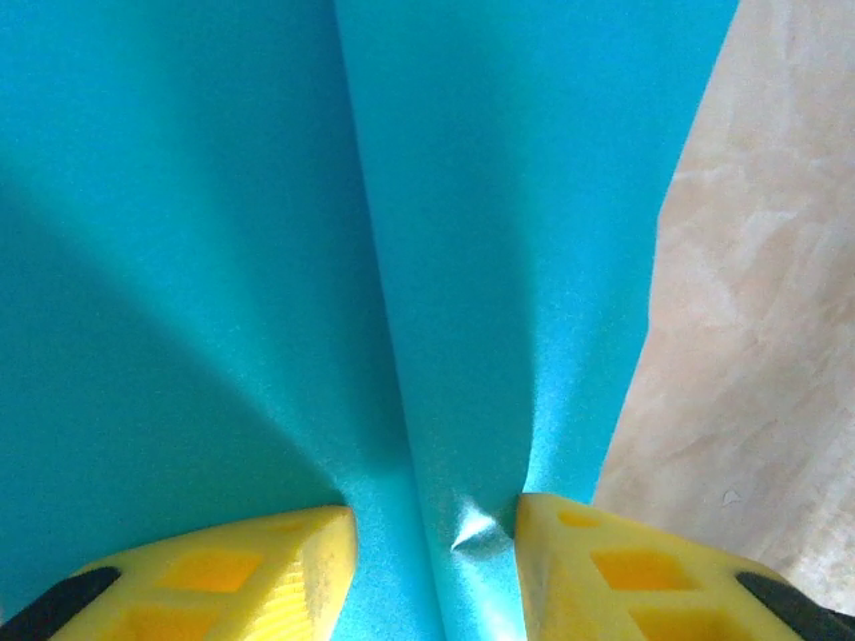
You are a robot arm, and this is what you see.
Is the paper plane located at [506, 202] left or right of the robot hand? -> right
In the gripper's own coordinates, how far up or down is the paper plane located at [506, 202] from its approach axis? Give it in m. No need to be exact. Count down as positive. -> -0.05
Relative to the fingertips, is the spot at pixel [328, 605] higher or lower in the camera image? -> lower
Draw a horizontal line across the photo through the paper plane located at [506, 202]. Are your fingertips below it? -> yes
